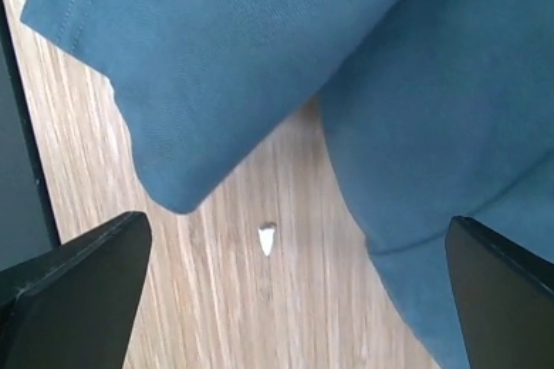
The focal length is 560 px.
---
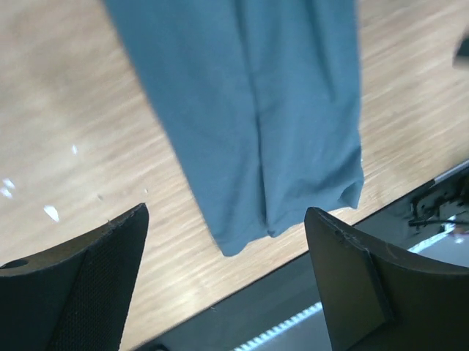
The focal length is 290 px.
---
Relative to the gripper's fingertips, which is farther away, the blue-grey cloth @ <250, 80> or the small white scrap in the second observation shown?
small white scrap

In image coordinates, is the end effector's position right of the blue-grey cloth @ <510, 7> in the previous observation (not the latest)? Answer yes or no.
No

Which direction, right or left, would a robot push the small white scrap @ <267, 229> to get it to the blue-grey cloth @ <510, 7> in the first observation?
right

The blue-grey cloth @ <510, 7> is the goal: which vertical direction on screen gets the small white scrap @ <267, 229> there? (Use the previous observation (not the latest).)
up

